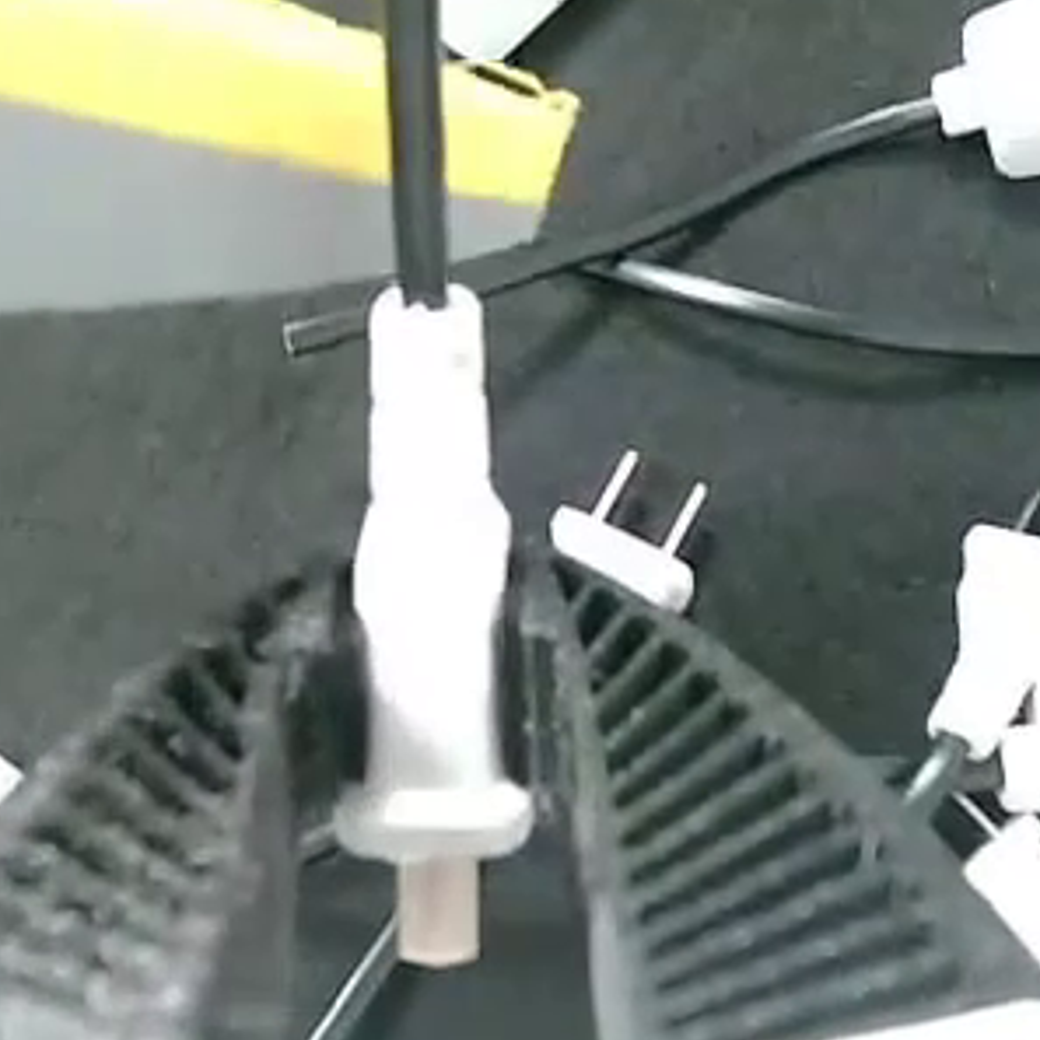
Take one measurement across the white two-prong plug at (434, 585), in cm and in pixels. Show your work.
Actual span: about 5.4 cm
Endpoints: (434, 306), (434, 964)
Apparent span = 964 - 306 = 658 px
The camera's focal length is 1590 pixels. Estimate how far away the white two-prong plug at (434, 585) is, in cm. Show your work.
Depth = focal length * actual span / apparent span = 1590 * 5.4 / 658 = 13.0 cm
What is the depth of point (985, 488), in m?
0.262
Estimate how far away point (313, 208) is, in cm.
11.6
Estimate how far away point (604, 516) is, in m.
0.262
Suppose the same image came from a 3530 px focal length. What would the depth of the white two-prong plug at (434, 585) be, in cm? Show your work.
Depth = focal length * actual span / apparent span = 3530 * 5.4 / 658 = 29.0 cm
